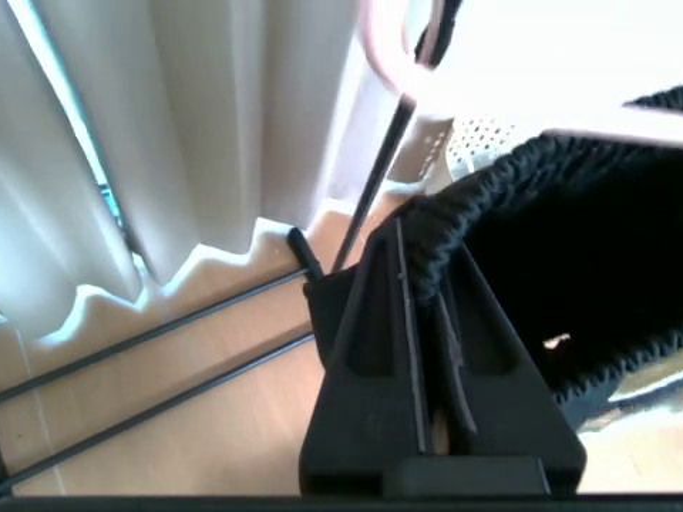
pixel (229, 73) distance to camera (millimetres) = 690
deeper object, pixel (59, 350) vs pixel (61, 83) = pixel (59, 350)
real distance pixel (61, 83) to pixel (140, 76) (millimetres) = 102
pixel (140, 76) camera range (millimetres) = 675
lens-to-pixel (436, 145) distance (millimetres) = 1262
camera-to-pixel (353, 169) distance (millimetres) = 1211
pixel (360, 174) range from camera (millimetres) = 1223
